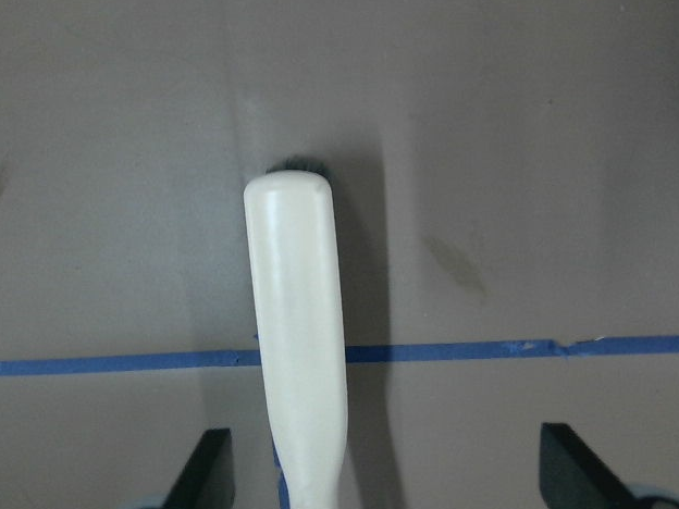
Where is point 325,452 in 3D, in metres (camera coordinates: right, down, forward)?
(-0.006, 0.092, 0.235)

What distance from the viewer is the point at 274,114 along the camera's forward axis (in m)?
0.256

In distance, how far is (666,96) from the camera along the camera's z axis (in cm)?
23.5

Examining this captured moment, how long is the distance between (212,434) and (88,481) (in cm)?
22.9

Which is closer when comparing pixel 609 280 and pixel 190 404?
pixel 609 280

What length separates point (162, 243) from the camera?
0.276 metres

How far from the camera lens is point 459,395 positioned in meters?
0.276

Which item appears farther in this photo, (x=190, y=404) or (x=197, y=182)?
(x=190, y=404)

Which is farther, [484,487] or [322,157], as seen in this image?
[484,487]

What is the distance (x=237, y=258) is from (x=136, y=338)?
0.078m

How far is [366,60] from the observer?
246mm

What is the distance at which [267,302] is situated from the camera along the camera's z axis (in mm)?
223

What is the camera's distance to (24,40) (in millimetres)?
262

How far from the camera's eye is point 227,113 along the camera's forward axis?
0.258 metres

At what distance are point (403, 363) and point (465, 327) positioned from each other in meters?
0.039

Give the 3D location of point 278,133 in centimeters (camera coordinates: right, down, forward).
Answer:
(-3.1, -6.2, 25.8)

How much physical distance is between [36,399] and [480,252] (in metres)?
0.274

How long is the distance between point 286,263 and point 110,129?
13.1cm

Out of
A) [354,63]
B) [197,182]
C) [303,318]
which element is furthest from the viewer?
[197,182]

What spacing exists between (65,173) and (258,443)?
7.27 inches

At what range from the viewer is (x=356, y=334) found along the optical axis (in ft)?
0.902

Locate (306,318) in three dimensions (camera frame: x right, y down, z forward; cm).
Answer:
(-1.5, 2.8, 22.2)

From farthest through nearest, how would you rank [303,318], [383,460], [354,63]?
1. [383,460]
2. [354,63]
3. [303,318]
